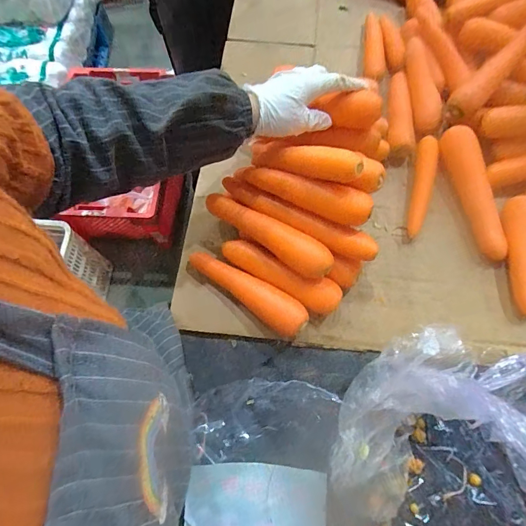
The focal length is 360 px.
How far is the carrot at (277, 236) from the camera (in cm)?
42.7
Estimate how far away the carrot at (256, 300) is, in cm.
43.7
